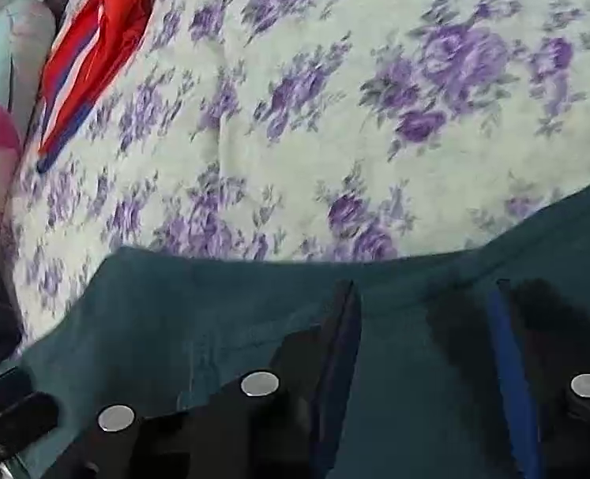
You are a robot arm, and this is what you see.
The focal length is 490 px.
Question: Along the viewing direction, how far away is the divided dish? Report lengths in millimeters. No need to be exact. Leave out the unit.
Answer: no divided dish in view

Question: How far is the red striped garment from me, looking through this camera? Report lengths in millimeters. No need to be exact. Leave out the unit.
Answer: 509

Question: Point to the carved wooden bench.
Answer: not visible

